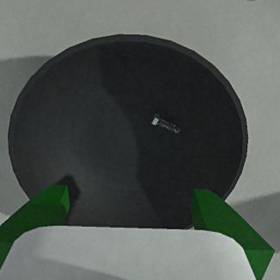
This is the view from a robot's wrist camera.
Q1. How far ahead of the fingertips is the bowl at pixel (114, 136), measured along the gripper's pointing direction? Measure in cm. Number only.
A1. 6.3

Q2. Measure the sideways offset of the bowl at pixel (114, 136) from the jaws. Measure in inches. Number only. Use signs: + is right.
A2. -0.5

